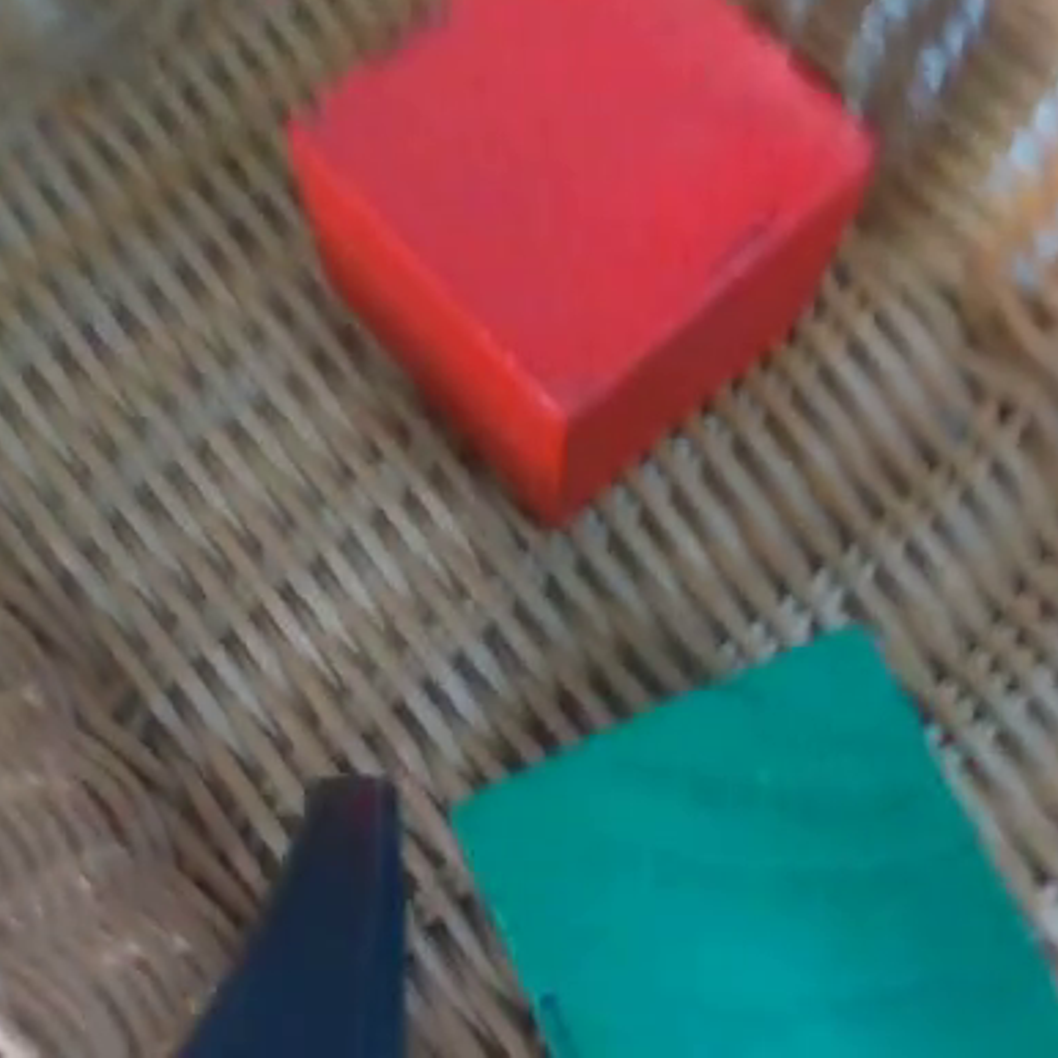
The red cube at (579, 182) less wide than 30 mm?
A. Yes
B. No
B

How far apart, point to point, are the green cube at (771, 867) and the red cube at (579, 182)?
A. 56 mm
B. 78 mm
B

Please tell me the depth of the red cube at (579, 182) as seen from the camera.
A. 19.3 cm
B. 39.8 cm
A

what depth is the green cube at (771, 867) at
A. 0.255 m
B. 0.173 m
B

